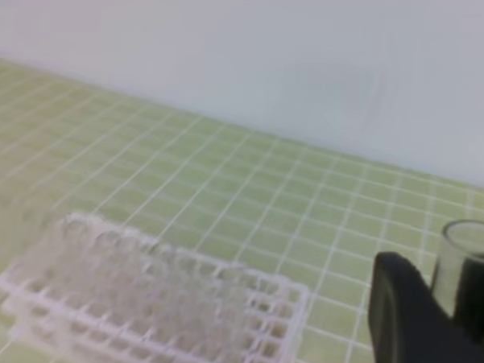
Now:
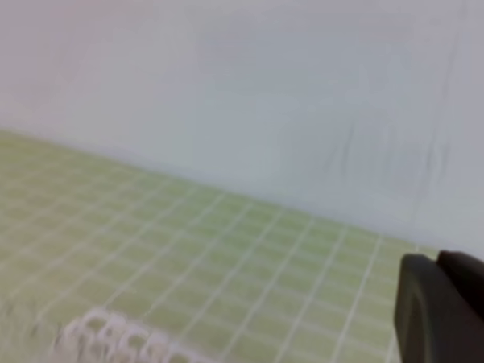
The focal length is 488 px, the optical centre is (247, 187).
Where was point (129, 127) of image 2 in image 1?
[105, 57]
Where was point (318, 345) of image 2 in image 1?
[274, 242]
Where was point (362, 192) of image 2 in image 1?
[321, 116]
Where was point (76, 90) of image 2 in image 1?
[52, 21]
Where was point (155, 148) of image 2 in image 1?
[131, 77]
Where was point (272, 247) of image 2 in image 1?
[239, 165]
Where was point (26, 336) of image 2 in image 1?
[22, 237]
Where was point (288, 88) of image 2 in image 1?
[253, 17]
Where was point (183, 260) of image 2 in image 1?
[158, 176]
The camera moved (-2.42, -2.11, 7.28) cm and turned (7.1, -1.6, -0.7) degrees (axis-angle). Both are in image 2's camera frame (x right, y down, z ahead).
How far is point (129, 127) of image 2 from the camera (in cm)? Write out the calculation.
Same point in image 1: (105, 57)
Lens distortion: small
Without the rotation = (105, 57) rotated by (-7.1, 1.6, 0.7) degrees = (124, 119)
Shift in y = 119 − 127 = -8 px, too small to triangulate
Depth by eye ≈ 79.4 cm
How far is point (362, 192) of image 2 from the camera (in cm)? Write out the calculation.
Same point in image 1: (321, 116)
Lens distortion: small
Without the rotation = (321, 116) rotated by (-7.1, 1.6, 0.7) degrees = (335, 178)
Shift in x = 335 − 362 = -27 px
Pixels from centre = 335 − 247 = 88 px
Depth = (focal length × move right − pixels from centre × move ahead) / shift = (488 × (-2.42) − 88 × 7.28) / (-27) = (-1180.96 − 640.64) / (-27) = -1821.6 / (-27) = 67.5 cm
